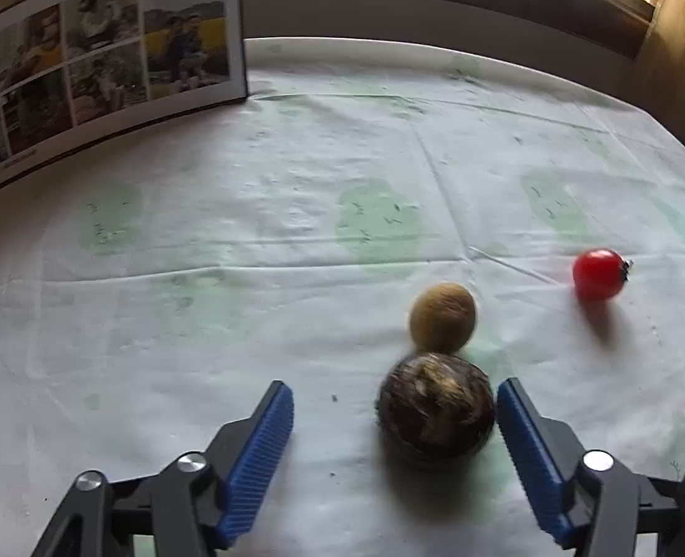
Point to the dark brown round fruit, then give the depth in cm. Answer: (436, 413), 10.5 cm
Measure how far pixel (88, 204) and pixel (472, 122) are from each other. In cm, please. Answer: 29.1 cm
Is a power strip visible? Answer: no
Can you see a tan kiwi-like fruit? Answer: yes
